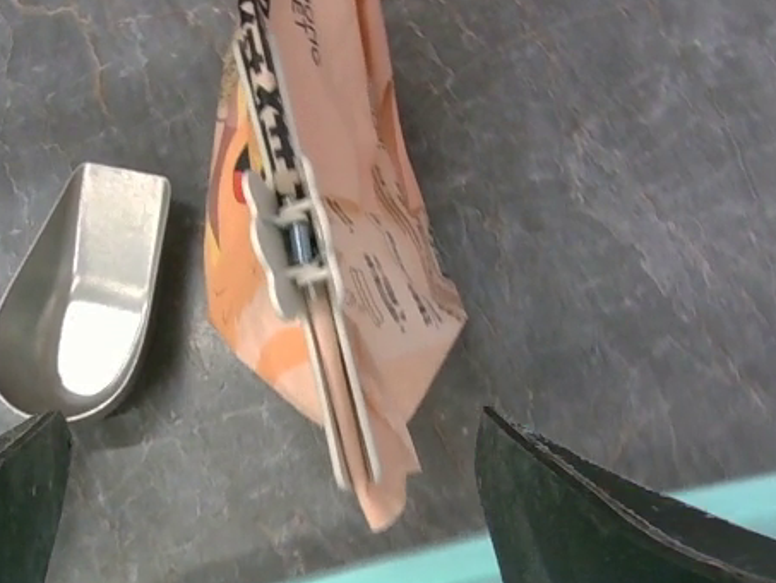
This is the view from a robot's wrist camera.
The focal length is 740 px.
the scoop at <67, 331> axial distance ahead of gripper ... 0.181 m
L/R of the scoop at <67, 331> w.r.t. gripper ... Left
